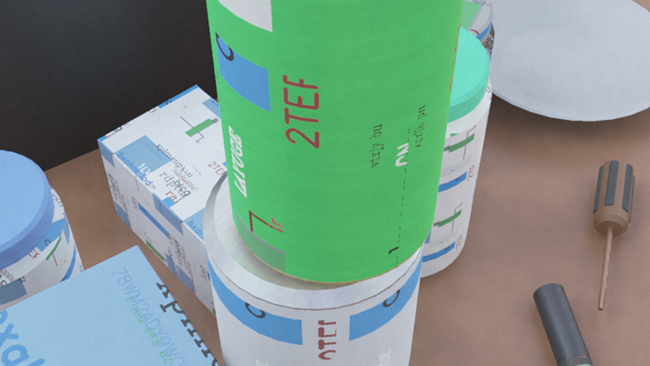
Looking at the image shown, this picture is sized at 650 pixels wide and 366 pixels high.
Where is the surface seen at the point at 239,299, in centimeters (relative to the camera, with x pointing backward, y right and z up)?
(-28.9, -2.7, -3.7)

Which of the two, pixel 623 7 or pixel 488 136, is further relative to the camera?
pixel 623 7

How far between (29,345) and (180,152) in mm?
205

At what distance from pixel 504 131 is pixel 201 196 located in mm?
238

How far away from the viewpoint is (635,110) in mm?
615

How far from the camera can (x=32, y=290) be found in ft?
1.401

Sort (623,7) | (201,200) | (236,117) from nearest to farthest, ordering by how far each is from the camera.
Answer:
(236,117) < (201,200) < (623,7)

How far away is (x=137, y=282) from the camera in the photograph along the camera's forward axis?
0.356m

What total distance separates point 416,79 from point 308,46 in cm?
3.1

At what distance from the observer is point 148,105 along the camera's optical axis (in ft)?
2.050

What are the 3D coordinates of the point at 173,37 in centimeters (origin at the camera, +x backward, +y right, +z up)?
(-59.8, -10.0, 9.5)

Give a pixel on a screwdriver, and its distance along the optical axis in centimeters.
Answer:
(612, 209), 55.9 centimeters

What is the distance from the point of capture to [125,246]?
1.863 ft

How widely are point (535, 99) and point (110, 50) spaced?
0.296 m

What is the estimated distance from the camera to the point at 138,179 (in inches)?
20.18

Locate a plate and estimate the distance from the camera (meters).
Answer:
(572, 57), 0.681 meters

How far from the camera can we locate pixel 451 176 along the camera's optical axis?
0.484 metres

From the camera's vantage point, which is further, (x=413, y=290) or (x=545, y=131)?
(x=545, y=131)

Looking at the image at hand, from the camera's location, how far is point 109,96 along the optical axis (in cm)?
60.0
